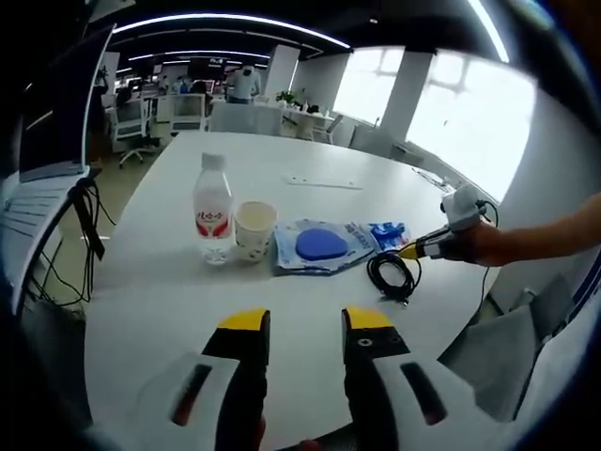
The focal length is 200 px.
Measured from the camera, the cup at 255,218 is 30.2 cm away.
